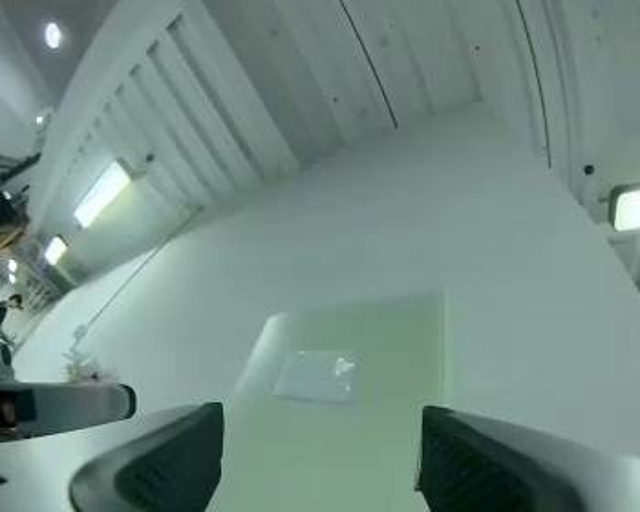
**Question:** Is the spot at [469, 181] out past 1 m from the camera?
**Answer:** no

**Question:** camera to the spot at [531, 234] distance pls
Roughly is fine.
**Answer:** 0.4 m

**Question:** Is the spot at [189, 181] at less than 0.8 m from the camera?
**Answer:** no

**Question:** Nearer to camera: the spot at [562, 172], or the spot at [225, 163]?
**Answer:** the spot at [562, 172]

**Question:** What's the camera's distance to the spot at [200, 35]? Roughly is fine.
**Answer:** 1.3 m

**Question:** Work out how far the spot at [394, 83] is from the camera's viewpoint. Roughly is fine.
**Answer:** 1.2 m

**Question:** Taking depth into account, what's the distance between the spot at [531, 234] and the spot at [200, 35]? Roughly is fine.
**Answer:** 1.8 m

